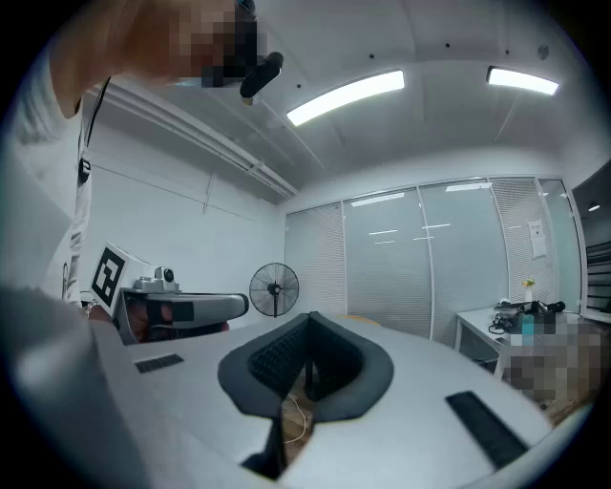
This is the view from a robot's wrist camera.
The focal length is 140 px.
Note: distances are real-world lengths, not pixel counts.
The distance separating the spot at (309, 247) and the spot at (371, 210) is roughly 1.06 m.
Relative to the camera, the spot at (371, 210) sits at a depth of 1.84 m.
From the spot at (323, 239) to the spot at (369, 115) it is 2.10 m.
Seen from the camera, the spot at (369, 115) lies at a depth of 1.69 m.
In the comparison between the spot at (323, 239) and the spot at (397, 268), the closer to the camera is the spot at (397, 268).
